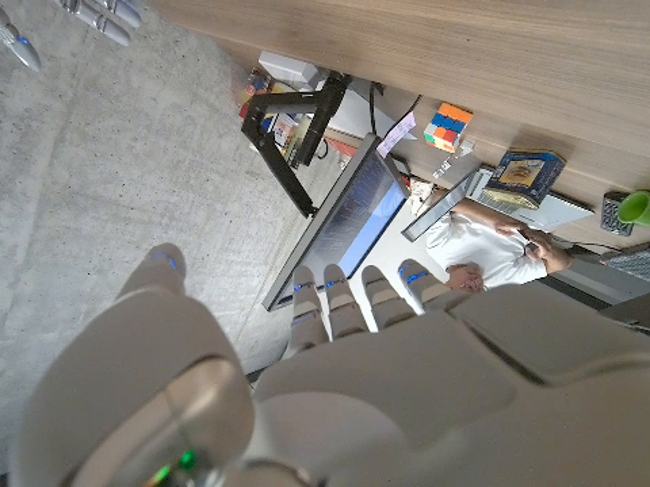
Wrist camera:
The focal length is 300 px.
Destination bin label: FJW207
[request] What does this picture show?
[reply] It shows a robot hand in front of a cluttered desk, with a person in white nearby.
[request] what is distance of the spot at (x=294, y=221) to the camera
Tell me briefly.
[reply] 178.2 cm or so.
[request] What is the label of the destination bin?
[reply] FJW207
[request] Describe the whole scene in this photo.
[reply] A large pale robot hand reaches across the foreground over an office-like space with a concrete surface and a wood-grain desk. On the desk are a monitor on a dark arm, a colorful puzzle cube, a dark blue box and a green container. A person in a white top is near the desk, and part of another robotic hand shows in the top left corner.
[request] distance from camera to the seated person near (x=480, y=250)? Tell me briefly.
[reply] 157.1 cm, roughly.
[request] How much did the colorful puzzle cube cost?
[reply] The photo doesn't show what the cube cost, so I can't tell.
